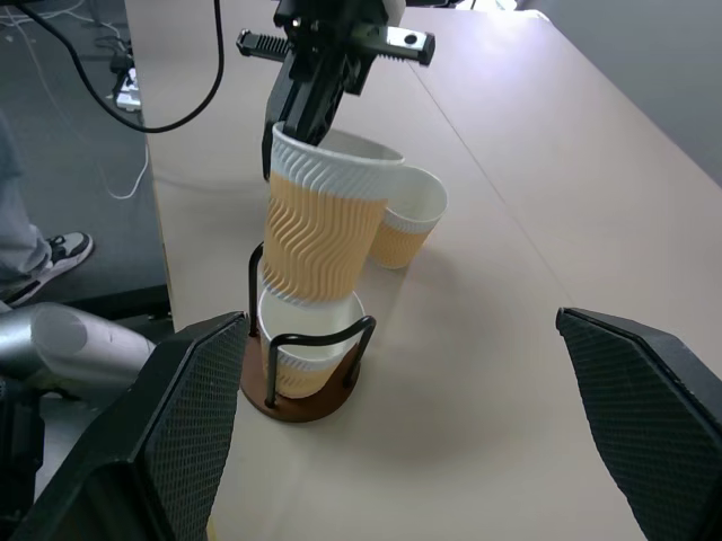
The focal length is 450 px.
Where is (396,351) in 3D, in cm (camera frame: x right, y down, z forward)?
(3.7, 7.1, 39.8)

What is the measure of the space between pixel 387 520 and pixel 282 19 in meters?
0.330

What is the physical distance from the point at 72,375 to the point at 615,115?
0.838 m

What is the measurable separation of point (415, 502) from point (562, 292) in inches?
10.71

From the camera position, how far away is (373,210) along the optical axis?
0.220m

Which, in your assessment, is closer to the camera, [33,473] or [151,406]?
[151,406]

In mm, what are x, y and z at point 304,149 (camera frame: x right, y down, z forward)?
(-23, -54, 197)

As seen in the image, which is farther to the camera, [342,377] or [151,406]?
[342,377]

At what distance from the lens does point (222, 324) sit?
3.60 inches

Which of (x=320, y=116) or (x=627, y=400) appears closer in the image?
(x=627, y=400)

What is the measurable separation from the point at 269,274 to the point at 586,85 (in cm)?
73.4

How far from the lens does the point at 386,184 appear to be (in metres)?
0.211

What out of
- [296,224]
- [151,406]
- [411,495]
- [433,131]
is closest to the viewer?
[151,406]

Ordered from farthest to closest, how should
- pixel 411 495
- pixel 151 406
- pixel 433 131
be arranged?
pixel 433 131 > pixel 411 495 > pixel 151 406

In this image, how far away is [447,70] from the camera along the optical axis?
67.6 cm

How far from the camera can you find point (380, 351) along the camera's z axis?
39.6cm

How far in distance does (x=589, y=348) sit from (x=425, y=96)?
1.934 feet

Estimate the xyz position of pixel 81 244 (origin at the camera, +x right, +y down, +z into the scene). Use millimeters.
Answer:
(-728, -73, 1179)

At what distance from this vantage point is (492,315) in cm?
44.0

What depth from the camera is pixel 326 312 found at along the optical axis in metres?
0.265

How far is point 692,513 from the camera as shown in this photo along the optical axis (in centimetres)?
6.4

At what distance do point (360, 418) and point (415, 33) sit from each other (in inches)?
10.89

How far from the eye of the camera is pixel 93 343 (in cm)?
49.2
